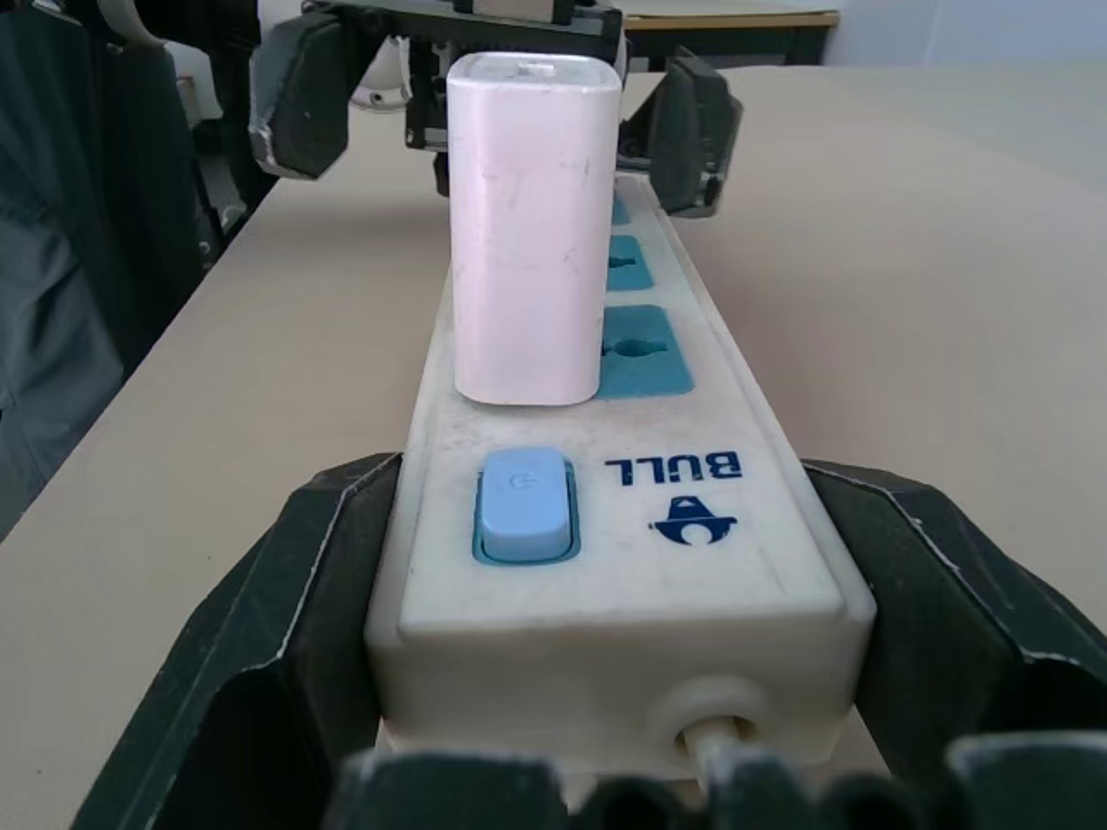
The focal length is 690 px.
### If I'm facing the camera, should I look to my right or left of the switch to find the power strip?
Left.

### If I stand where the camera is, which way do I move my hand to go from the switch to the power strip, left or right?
Right.

